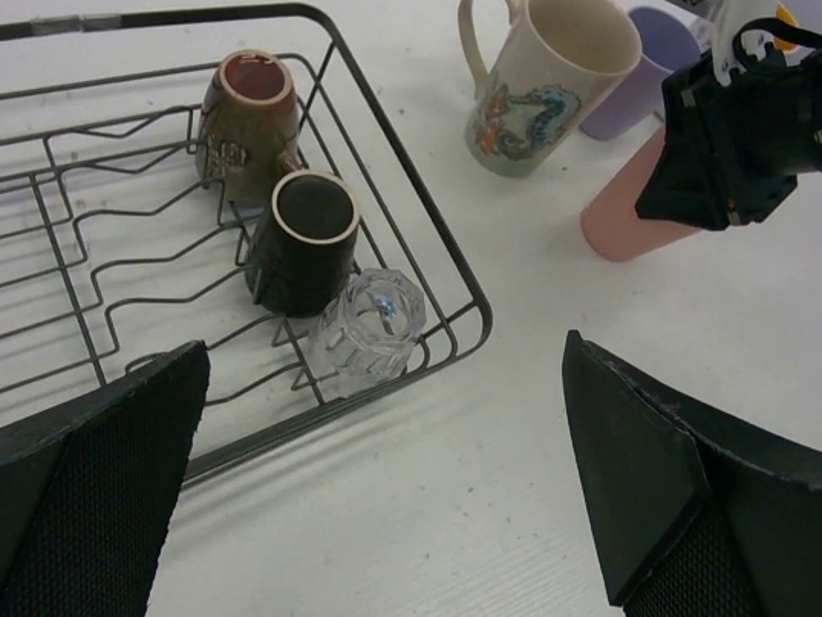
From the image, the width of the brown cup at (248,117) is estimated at six centimetres.
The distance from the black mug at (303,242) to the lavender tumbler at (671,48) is forty centimetres.
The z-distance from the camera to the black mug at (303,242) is thirty-two centimetres.
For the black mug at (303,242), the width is six centimetres.
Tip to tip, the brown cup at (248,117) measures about ten centimetres.
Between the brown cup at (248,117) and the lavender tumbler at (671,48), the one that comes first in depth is the brown cup.
